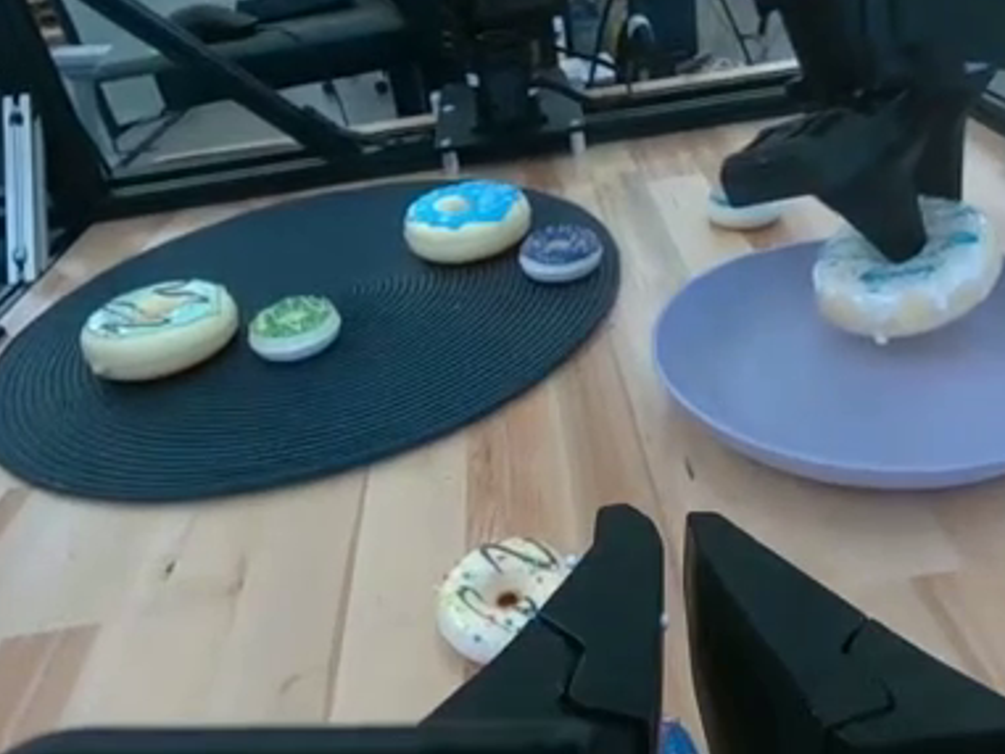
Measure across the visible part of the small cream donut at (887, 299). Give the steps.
True size ≈ 8.4 cm
Edge pixels: (819, 305), (996, 238)
Apparent size = √((996 − 819)² + (305 − 238)²) = 189 px
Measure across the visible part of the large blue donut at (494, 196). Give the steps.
True size ≈ 7.4 cm
Edge pixels: (408, 212), (521, 196)
Apparent size = √((521 − 408)² + (212 − 196)²) = 114 px
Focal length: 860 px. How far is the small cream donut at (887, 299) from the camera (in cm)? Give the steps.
Depth = focal length × true size / apparent size = 860 × 8.4 / 189 = 38.2 cm
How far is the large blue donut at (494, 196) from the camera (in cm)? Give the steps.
Depth = focal length × true size / apparent size = 860 × 7.4 / 114 = 55.8 cm
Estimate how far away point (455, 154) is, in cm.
69.4
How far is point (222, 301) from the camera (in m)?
0.487
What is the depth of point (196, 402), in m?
0.441
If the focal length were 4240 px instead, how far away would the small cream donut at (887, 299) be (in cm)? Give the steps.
Depth = focal length × true size / apparent size = 4240 × 8.4 / 189 = 188.4 cm
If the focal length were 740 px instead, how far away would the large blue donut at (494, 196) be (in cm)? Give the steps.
Depth = focal length × true size / apparent size = 740 × 7.4 / 114 = 48.0 cm
